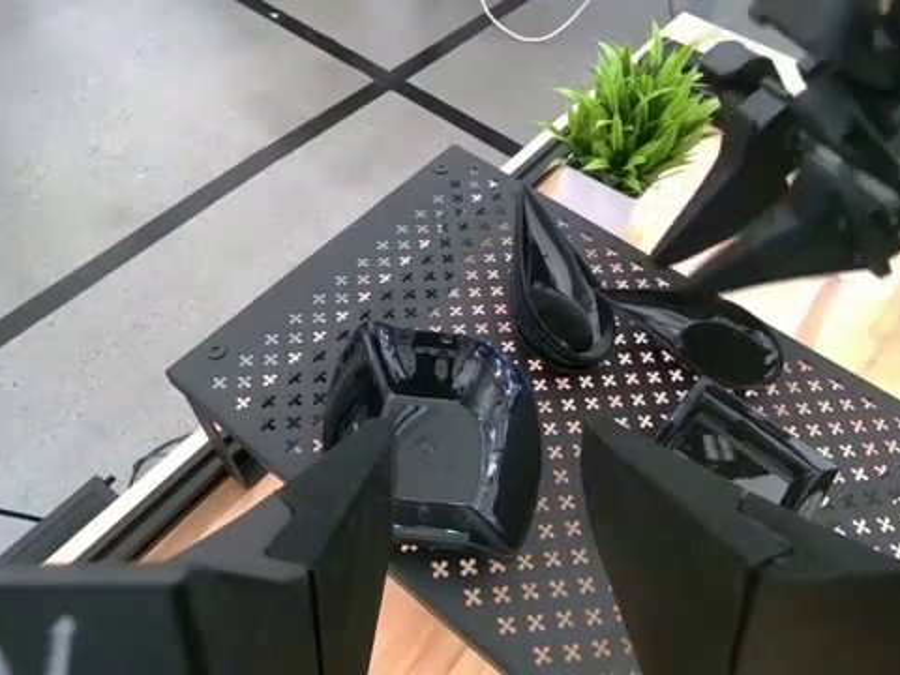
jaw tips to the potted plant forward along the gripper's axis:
35 cm
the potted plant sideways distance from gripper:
13 cm to the right
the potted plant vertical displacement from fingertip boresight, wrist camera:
6 cm up
